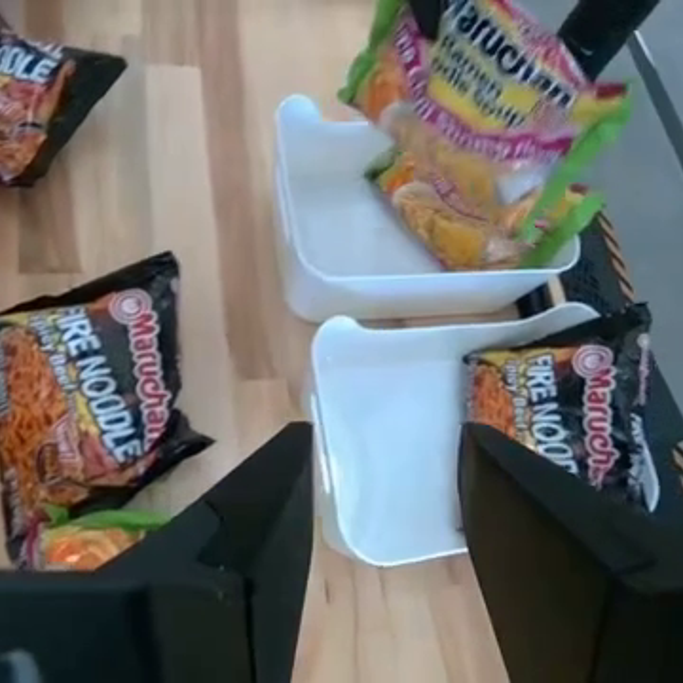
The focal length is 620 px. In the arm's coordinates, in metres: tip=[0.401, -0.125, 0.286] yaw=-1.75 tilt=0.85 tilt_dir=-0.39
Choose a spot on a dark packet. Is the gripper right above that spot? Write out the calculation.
Dark packet: pixel (564, 422)
Going straight down, the gripper lands at: (235, 587)
Gap right in the image: about 0.183 m
Gap up in the image: about 0.089 m
Image right, in the arm's axes = (cos(yaw), sin(yaw)) = (cos(-1.75), sin(-1.75)) = (-0.178, -0.984)
Image up, in the arm's axes = (-sin(yaw), cos(yaw)) = (0.984, -0.178)
Move = gap right * image right + gap up * image up = 0.183 * (-0.178, -0.984) + 0.089 * (0.984, -0.178) = (0.055, -0.196) m
Goal = tip + move = (0.401, -0.125) + (0.055, -0.196) = (0.456, -0.321) m
Distance to move = sqrt(0.055^2 + (-0.196)^2) = 0.204 m
Lined up (within 0.02 m)? 0.204 >= 0.02, so no
